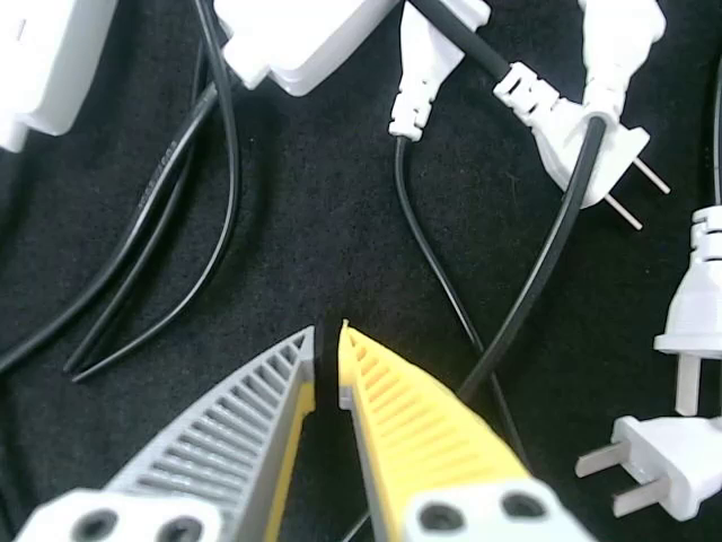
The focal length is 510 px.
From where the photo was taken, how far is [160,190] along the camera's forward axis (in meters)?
0.128

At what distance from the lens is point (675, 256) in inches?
5.37

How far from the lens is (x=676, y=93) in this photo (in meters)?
0.140

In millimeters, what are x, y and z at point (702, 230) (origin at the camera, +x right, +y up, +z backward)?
(88, 8, -129)

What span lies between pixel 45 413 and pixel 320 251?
0.079 m

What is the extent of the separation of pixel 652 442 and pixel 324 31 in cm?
12.3

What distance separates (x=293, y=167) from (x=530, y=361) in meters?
0.079

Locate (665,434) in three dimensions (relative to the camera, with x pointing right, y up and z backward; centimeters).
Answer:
(7.5, -4.0, -12.2)

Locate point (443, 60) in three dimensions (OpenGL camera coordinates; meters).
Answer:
(0.024, 0.051, -0.128)

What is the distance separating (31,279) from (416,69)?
0.363 feet

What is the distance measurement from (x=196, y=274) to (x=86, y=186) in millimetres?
37

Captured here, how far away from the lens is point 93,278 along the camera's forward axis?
0.130 metres

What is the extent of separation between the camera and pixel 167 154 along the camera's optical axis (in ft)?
0.418

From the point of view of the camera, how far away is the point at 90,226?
132mm

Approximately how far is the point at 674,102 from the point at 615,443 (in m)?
0.092

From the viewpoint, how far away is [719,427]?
0.401ft

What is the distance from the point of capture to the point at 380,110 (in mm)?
137

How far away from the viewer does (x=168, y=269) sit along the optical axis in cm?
13.2
